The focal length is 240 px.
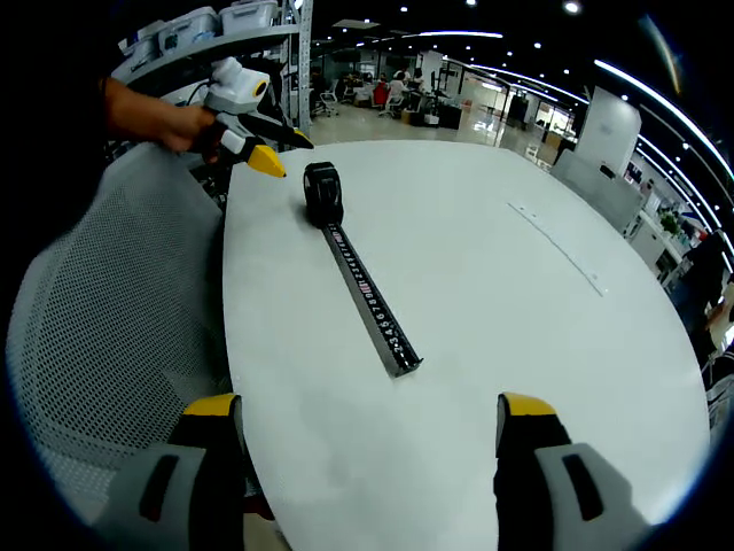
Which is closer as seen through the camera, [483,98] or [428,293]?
[428,293]

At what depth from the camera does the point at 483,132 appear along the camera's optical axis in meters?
3.837

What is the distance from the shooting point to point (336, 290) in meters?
0.276

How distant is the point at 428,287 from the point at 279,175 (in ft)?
0.730

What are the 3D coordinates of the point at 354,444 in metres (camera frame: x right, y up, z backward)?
(-0.012, -0.133, -0.171)

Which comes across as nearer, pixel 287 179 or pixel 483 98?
pixel 287 179

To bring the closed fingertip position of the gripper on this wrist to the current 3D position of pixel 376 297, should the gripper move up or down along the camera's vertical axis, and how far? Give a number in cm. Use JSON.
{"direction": "up", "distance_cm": 4.8}

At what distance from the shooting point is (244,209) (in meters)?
0.385

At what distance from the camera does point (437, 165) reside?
567 millimetres

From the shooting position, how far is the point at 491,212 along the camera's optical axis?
42.9 centimetres

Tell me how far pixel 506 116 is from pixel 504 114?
2.84 inches

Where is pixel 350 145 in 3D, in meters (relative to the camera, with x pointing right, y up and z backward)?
(-0.057, 0.417, -0.639)

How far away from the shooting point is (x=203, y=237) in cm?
31.4

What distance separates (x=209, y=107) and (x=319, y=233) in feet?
0.852

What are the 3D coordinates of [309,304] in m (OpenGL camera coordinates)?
(-0.067, -0.022, -0.262)

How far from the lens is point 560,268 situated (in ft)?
1.113

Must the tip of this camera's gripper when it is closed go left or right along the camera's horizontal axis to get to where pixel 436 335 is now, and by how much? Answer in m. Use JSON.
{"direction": "right", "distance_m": 0.066}

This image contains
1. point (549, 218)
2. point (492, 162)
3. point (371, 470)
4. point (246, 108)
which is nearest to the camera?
point (371, 470)

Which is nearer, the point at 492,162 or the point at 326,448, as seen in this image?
the point at 326,448

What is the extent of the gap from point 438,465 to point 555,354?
0.657 feet

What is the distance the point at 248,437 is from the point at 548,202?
0.813 m

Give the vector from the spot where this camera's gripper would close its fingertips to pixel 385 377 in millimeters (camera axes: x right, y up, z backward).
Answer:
(11, -24, -88)

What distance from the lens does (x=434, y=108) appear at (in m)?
3.704

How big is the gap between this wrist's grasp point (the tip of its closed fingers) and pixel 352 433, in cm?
8.4

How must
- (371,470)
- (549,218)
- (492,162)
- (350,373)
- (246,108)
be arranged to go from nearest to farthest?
(371,470)
(350,373)
(246,108)
(549,218)
(492,162)

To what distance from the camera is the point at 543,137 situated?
3448mm

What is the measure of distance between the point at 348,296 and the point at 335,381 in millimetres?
99
